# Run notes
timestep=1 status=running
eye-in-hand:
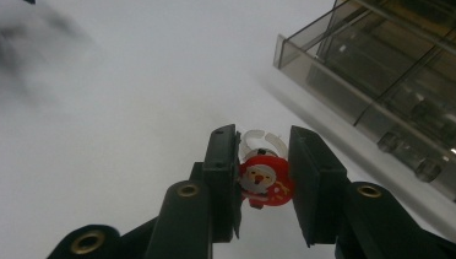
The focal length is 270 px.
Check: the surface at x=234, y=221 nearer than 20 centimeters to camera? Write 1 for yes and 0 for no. 1
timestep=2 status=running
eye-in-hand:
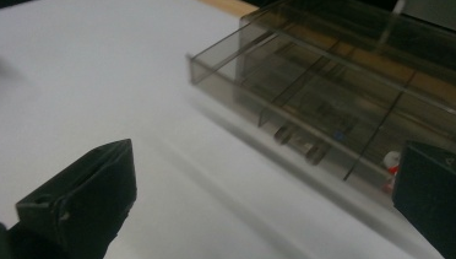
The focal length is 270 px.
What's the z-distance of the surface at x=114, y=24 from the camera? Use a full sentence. Seen from the camera, the surface at x=114, y=24 lies at a depth of 44 centimeters.
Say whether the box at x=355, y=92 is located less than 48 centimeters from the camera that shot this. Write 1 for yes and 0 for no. 1
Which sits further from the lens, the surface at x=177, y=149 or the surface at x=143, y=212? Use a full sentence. Checking the surface at x=143, y=212 against the surface at x=177, y=149, the farther from the camera turns out to be the surface at x=177, y=149.
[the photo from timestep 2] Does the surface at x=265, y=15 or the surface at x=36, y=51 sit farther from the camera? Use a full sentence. Of the surface at x=265, y=15 and the surface at x=36, y=51, the one farther from the camera is the surface at x=36, y=51.
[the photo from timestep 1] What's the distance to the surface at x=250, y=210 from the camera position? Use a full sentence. The surface at x=250, y=210 appears at a camera distance of 22 centimeters.
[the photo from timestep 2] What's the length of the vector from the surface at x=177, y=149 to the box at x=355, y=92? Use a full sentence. The surface at x=177, y=149 and the box at x=355, y=92 are 18 centimeters apart.
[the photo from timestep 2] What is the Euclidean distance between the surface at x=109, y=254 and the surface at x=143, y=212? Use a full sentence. distance from the surface at x=109, y=254 to the surface at x=143, y=212 is roughly 4 centimeters
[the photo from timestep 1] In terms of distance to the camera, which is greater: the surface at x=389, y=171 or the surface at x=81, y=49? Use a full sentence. Measured from the camera, the farther of the surface at x=389, y=171 and the surface at x=81, y=49 is the surface at x=81, y=49.
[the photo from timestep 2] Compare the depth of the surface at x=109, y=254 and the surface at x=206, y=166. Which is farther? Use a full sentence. For the surface at x=109, y=254 versus the surface at x=206, y=166, the deeper object is the surface at x=206, y=166.
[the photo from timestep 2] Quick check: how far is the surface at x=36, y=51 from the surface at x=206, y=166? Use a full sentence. Measured in 3D, the distance from the surface at x=36, y=51 to the surface at x=206, y=166 is 31 centimeters.
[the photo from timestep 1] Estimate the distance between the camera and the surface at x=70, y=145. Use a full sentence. The surface at x=70, y=145 sits 25 centimeters from the camera.
